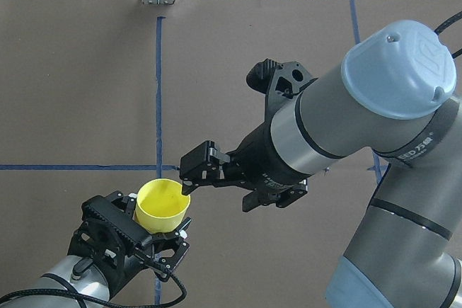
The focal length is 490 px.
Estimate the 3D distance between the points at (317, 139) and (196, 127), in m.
0.502
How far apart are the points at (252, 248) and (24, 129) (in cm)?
47.5
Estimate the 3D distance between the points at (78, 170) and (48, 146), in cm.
7.8
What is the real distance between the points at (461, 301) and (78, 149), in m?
0.666
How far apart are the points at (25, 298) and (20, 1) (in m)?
0.762
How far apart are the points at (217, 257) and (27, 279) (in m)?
0.319
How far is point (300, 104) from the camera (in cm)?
45.1
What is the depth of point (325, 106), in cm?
42.2
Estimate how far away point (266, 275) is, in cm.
82.8
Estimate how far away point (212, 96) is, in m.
0.954
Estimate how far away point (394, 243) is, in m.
0.438
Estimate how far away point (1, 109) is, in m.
0.936
